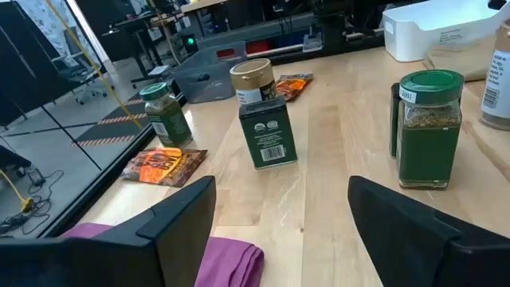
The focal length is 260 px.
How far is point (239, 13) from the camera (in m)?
2.555
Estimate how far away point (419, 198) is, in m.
0.248
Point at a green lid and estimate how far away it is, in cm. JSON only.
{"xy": [431, 87], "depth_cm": 20.3}
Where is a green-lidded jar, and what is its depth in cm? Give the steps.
Position in the image: (163, 111)
Opposite edges: (152, 123), (181, 108)
Span in the image = sqrt((181 - 152)^2 + (123 - 108)^2) = 33 px
Physical span: about 5.3 cm
Depth = focal length * physical span / span in the image = 260 * 5.3 / 33 = 41.8 cm
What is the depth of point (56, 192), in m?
2.191
